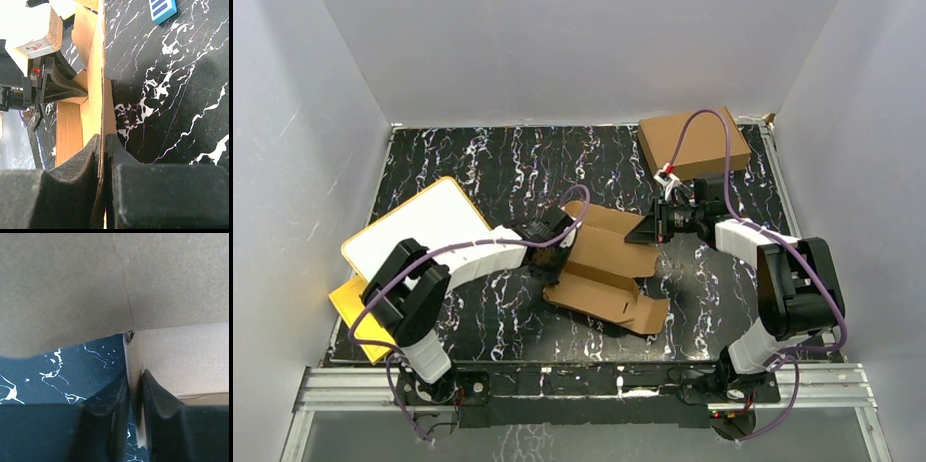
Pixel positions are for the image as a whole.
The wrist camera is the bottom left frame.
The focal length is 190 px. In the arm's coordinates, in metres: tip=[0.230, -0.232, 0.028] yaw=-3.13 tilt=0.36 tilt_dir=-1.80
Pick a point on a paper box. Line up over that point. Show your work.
Paper box: pixel (204, 351)
Going straight down, the gripper lands at: (135, 371)
Error right in the image ≈ 0.054 m
Error up in the image ≈ 0.014 m
Image right, in the arm's axes = (cos(yaw), sin(yaw)) = (cos(-3.13), sin(-3.13)) = (-1.000, -0.012)
Image up, in the arm's axes = (-sin(yaw), cos(yaw)) = (0.012, -1.000)
Move = error right × image right + error up × image up = 0.054 × (-1.000, -0.012) + 0.014 × (0.012, -1.000) = (-0.054, -0.015) m
Goal = tip + move = (0.230, -0.232) + (-0.054, -0.015) = (0.176, -0.247) m
Distance to move = √((-0.054)² + (-0.015)²) = 0.056 m
Already lined up (within 0.02 m)? 0.056 ≥ 0.02, so no
